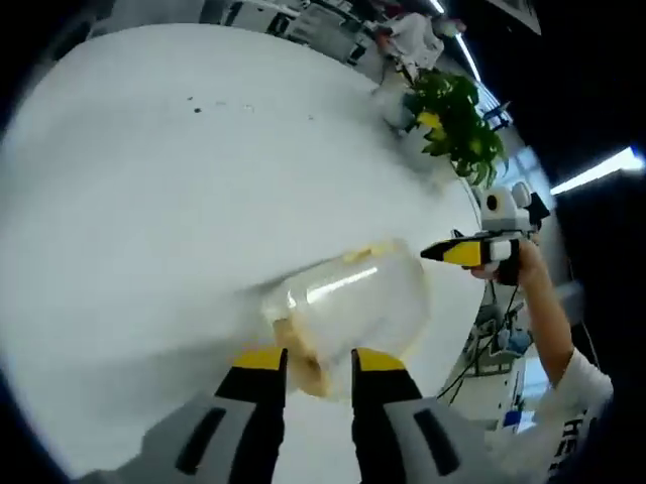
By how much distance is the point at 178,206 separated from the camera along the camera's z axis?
168 millimetres

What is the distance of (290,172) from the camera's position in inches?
10.37

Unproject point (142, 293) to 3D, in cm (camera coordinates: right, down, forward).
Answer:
(-14.5, 3.6, 12.7)

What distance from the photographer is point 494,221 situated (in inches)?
9.11

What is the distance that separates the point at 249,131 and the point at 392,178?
0.32 m

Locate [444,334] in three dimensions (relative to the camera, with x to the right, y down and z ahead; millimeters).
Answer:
(269, 181, 373)

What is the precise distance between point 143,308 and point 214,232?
9.7 cm

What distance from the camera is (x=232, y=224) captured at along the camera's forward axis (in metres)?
0.20

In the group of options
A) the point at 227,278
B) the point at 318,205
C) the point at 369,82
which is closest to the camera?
the point at 227,278

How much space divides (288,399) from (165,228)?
0.648 feet

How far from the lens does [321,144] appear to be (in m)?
0.33

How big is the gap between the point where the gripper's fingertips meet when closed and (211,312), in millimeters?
96

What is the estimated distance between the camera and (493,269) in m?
0.22

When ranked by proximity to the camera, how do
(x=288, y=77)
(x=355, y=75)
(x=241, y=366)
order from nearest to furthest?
(x=241, y=366)
(x=288, y=77)
(x=355, y=75)

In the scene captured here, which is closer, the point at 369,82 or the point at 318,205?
the point at 318,205

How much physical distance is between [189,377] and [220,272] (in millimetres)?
99

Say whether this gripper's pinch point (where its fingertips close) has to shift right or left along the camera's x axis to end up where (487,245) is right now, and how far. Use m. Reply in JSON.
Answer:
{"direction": "right", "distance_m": 0.196}

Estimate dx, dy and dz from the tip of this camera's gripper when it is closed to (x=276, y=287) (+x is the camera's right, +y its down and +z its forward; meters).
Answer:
(-0.040, -0.013, 0.079)

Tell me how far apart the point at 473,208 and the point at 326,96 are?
120.8 centimetres

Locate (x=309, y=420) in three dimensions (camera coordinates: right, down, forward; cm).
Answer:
(-1.0, 17.8, 16.8)

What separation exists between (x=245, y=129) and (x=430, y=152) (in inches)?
17.46

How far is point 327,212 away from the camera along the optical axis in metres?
0.28

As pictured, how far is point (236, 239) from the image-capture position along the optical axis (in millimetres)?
195

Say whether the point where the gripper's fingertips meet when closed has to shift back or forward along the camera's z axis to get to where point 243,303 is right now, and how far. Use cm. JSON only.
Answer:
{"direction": "forward", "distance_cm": 5.5}

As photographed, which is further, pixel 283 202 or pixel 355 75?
pixel 355 75

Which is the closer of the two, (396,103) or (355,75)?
(396,103)

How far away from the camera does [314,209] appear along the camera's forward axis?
266 millimetres
